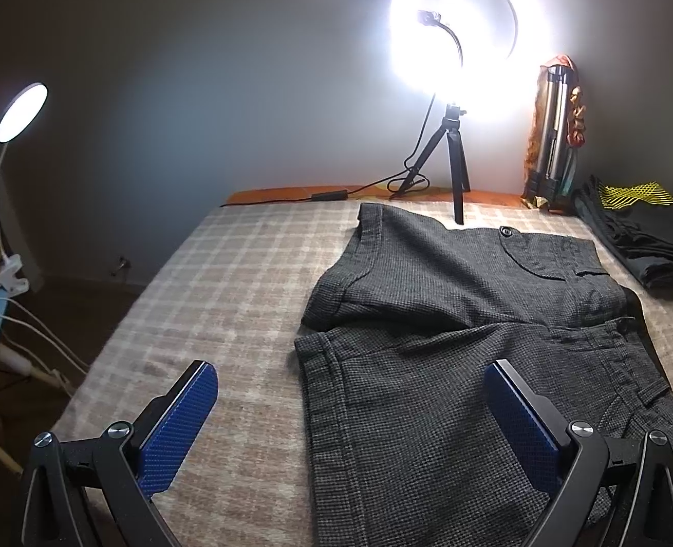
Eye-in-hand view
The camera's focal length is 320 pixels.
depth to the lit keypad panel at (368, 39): Not in view
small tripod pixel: (458, 170)
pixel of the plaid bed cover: (212, 289)
